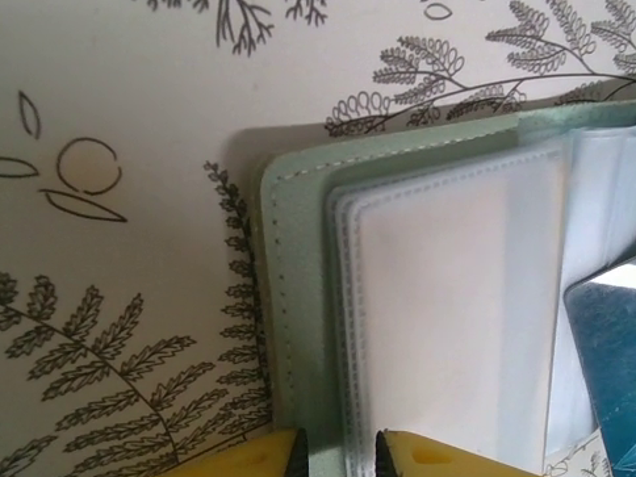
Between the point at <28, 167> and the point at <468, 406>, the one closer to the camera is the point at <28, 167>.
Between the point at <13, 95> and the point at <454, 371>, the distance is 0.089 m.
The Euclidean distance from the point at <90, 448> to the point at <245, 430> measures 0.026 m.
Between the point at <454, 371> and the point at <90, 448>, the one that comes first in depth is the point at <90, 448>.
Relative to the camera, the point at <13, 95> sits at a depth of 0.059 m.
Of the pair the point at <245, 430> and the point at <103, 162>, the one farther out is the point at <245, 430>.
